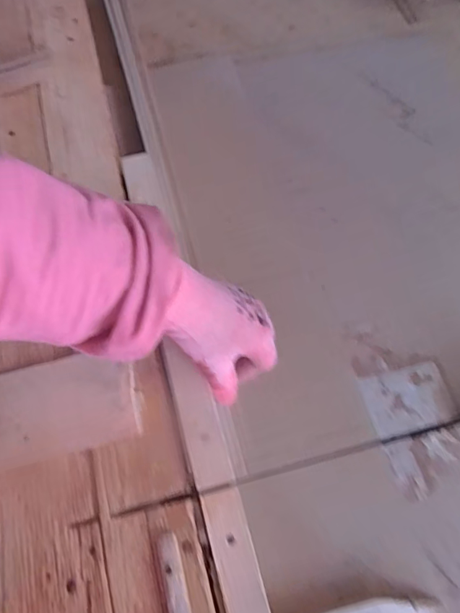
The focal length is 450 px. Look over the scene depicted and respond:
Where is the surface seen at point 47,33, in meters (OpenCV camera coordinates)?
(-0.233, -0.350, 0.541)

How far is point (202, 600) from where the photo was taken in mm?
344

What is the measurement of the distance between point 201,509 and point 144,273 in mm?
198

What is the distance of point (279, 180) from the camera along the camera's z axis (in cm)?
53.2

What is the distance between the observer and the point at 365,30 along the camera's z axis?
642 mm

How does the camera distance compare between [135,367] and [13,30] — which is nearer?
[135,367]

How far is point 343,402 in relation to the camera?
0.45 metres

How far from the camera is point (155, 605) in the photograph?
339mm

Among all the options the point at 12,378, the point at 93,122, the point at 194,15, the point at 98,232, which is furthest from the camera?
the point at 194,15

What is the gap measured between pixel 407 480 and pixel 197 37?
58.8cm

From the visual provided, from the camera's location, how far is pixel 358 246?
0.50m

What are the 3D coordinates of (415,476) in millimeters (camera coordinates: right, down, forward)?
(162, 149, 426)

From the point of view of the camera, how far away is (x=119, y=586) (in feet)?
1.14

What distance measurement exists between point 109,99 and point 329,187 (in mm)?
290

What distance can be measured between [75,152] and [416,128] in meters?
0.42

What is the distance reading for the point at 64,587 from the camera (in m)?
0.35

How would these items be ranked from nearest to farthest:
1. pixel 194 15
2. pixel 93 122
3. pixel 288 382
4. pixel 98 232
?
pixel 98 232 → pixel 288 382 → pixel 93 122 → pixel 194 15

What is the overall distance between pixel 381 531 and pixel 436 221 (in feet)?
1.08

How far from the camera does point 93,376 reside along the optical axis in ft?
1.29

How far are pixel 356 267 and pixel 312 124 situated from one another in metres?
0.20

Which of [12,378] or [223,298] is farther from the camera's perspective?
[12,378]

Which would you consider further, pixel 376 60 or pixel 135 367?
pixel 376 60

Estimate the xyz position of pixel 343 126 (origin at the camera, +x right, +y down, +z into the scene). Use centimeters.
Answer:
(13.9, -22.5, 56.3)
